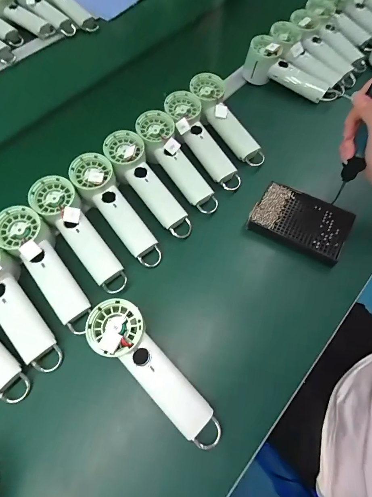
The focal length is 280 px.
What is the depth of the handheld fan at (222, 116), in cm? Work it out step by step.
Opposite edges: (200, 73), (252, 166)
Actual size ≈ 19.4 cm
Size in pixels = √((252 − 200)² + (166 − 73)²) = 107 px
Depth = focal length × actual size / size in pixels = 280 × 19.4 / 107 = 50.8 cm
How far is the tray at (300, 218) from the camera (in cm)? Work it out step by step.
Opposite edges: (256, 202), (345, 241)
Actual size ≈ 15.0 cm
Size in pixels = √((345 − 256)² + (241 − 202)²) = 97 px
Depth = focal length × actual size / size in pixels = 280 × 15.0 / 97 = 43.3 cm
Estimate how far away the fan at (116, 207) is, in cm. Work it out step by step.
Opposite edges: (79, 155), (155, 267)
Actual size ≈ 20.8 cm
Size in pixels = √((155 − 79)² + (267 − 155)²) = 135 px
Depth = focal length × actual size / size in pixels = 280 × 20.8 / 135 = 43.1 cm
